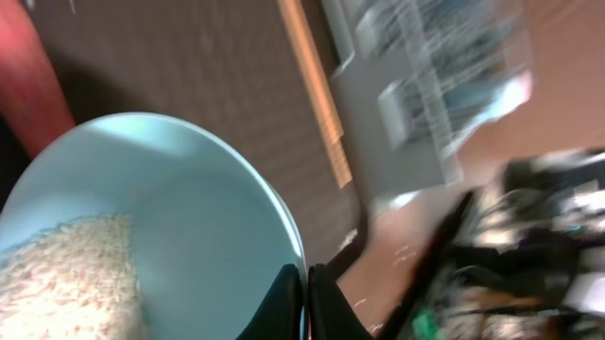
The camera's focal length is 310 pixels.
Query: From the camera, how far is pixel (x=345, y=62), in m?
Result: 0.313 m or so.
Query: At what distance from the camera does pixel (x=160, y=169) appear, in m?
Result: It's roughly 0.126 m from the lens.
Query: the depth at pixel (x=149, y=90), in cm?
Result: It's about 19.9 cm away.
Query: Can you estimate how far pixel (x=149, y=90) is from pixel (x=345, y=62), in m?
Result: 0.191 m or so.
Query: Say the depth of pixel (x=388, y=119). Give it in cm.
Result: The depth is 30.9 cm.
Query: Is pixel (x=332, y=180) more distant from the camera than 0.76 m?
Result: no
